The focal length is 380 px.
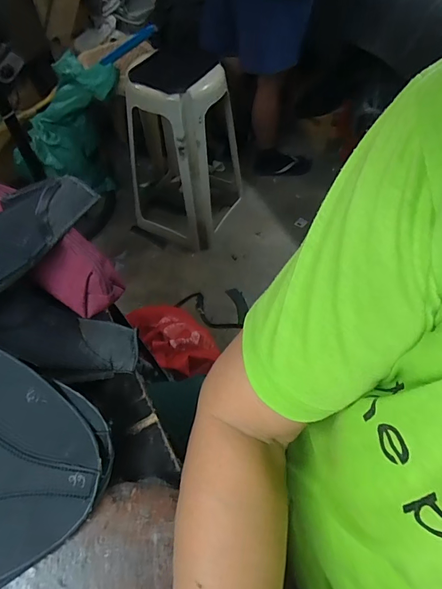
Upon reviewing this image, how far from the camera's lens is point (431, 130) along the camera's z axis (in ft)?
0.484

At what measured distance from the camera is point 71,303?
416 millimetres

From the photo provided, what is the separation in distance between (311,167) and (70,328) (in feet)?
4.811

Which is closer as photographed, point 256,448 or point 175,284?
point 256,448

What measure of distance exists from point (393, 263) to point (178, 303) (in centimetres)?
117.0

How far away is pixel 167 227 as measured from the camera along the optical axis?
1.440 m

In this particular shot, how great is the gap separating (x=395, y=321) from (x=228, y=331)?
3.515 feet

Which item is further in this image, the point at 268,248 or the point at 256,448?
the point at 268,248

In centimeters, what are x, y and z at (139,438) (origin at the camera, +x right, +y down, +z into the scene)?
(-7.6, 13.4, 35.3)

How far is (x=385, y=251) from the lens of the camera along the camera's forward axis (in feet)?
0.530

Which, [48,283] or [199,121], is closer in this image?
[48,283]

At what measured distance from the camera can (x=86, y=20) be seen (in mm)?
1538

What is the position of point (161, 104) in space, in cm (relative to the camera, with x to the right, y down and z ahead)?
(-16.3, -52.1, 103.8)

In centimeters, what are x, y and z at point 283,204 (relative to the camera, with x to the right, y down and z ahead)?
(25.2, -36.4, 153.2)

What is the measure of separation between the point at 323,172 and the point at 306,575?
155.7cm

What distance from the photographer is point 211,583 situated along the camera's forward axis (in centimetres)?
21.7

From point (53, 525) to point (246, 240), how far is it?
4.070 feet

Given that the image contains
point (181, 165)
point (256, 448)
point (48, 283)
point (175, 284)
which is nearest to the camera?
point (256, 448)

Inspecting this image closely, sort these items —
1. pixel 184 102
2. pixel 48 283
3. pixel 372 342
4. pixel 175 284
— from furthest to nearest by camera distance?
pixel 175 284
pixel 184 102
pixel 48 283
pixel 372 342

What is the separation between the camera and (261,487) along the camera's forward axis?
23.9 centimetres

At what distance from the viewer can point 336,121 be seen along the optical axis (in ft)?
4.987

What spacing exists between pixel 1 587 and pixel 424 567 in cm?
28.5

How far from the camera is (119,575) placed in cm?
28.1
